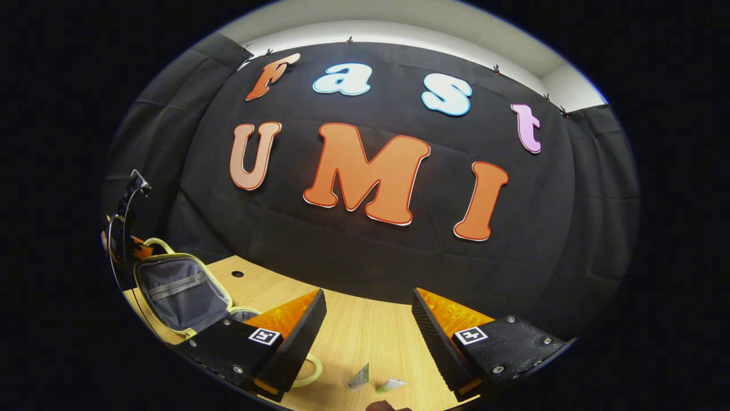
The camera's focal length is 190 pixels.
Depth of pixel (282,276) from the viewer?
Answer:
0.658m
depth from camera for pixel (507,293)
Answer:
0.545m
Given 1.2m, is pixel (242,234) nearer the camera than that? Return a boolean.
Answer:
True
